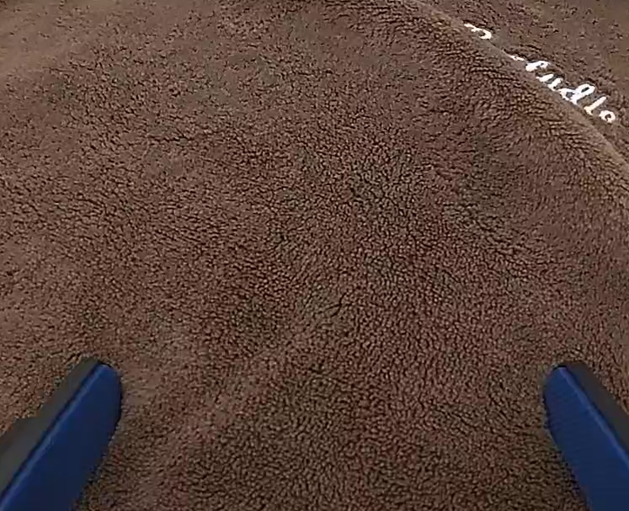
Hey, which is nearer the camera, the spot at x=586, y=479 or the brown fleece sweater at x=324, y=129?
spot at x=586, y=479
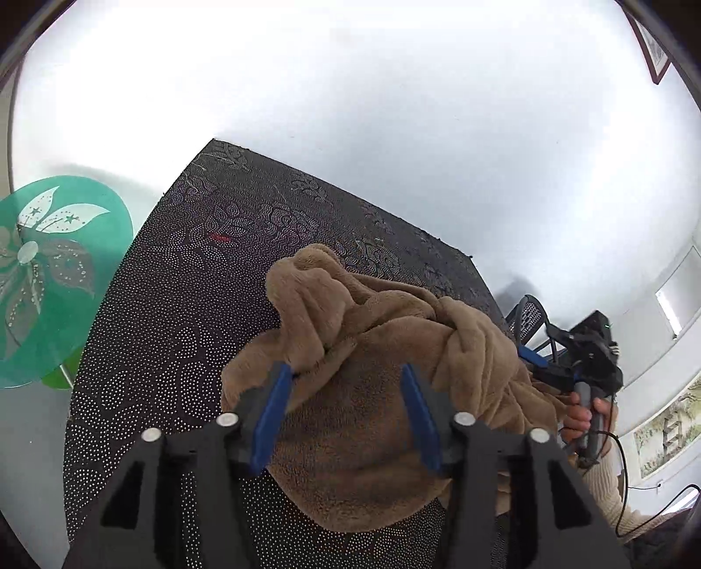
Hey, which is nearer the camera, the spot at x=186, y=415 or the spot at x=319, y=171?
spot at x=186, y=415
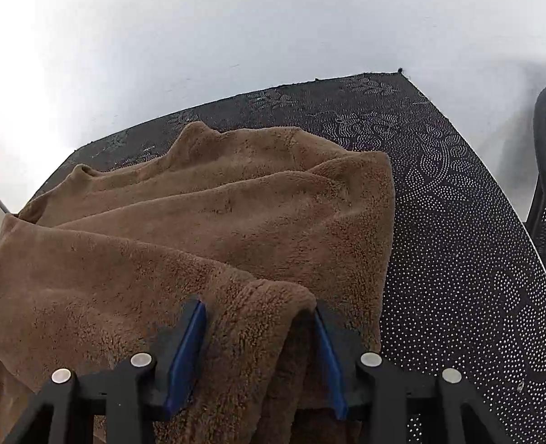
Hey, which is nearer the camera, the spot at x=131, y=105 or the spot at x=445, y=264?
spot at x=445, y=264
